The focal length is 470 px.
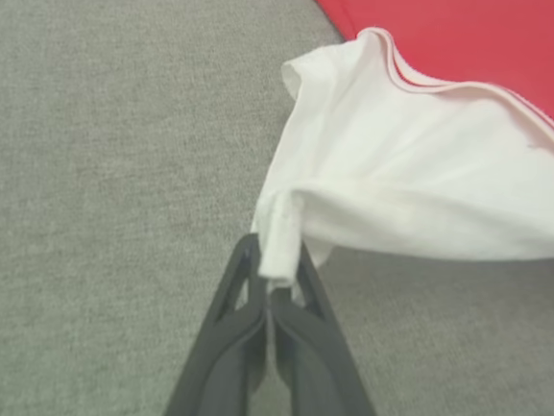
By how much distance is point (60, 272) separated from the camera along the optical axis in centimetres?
15.3

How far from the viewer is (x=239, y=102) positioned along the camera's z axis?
20.8cm

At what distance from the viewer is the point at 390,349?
143mm

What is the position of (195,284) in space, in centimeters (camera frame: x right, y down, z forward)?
(-2.6, 2.5, 15.2)

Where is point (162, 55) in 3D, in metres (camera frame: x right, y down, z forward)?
(-0.056, -0.074, 0.231)

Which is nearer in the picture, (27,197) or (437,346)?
(437,346)

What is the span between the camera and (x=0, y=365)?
0.442 feet

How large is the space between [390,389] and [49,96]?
0.182 meters

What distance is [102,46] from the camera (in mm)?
235

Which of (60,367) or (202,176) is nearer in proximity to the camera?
(60,367)

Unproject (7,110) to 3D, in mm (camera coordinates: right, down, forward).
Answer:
(-115, -42, 201)

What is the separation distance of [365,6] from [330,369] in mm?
248

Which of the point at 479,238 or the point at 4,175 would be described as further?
the point at 4,175

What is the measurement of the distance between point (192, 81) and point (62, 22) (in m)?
0.090

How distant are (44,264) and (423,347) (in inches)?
4.89

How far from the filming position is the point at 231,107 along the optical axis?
0.206m

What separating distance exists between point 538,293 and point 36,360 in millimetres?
160

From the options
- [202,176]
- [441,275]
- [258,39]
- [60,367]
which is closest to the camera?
[60,367]

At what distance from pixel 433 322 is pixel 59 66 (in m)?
0.198

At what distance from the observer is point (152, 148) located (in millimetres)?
189

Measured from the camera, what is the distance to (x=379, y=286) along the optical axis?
6.10 inches

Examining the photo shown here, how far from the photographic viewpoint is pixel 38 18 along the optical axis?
9.94 inches

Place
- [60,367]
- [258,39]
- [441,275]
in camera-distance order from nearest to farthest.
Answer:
1. [60,367]
2. [441,275]
3. [258,39]
